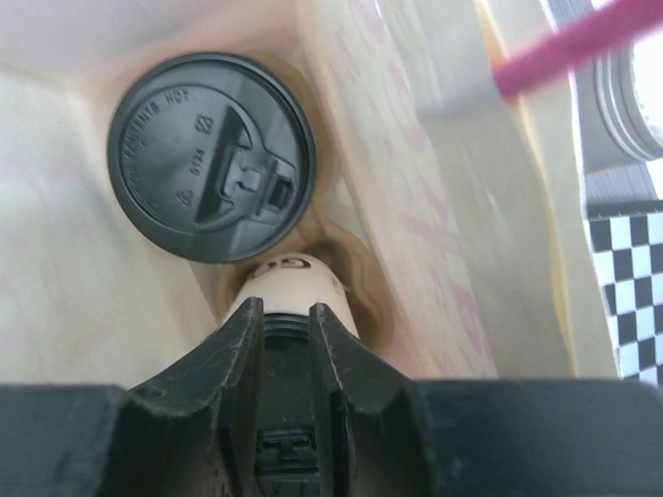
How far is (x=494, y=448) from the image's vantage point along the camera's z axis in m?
0.03

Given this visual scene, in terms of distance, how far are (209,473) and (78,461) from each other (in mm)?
33

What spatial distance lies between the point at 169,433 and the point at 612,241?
574mm

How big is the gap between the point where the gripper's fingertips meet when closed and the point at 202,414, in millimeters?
98

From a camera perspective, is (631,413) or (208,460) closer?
(631,413)

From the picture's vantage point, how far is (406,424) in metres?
0.04

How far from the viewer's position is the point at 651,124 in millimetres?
304

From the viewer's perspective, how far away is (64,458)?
2.9cm

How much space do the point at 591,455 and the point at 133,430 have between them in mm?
36

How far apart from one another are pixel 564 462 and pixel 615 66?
34.5 centimetres

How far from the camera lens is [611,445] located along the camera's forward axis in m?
0.03

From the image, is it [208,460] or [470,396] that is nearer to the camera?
[470,396]

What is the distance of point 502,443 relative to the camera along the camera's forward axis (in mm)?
32

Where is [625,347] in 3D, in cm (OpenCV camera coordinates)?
(32.8, 11.1, 52.6)

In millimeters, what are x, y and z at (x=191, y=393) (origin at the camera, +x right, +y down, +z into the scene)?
(-23, 24, 70)

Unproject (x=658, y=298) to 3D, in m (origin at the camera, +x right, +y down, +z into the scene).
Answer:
(0.386, 0.060, 0.559)

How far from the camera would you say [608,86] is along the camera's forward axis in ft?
1.01

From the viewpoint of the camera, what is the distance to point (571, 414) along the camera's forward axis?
34 mm

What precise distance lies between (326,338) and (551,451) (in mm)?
75

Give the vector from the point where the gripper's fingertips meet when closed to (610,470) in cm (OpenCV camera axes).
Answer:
(3.5, -0.5, -11.6)

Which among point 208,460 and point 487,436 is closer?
point 487,436

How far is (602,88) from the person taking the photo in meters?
0.31

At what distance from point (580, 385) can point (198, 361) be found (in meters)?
0.07
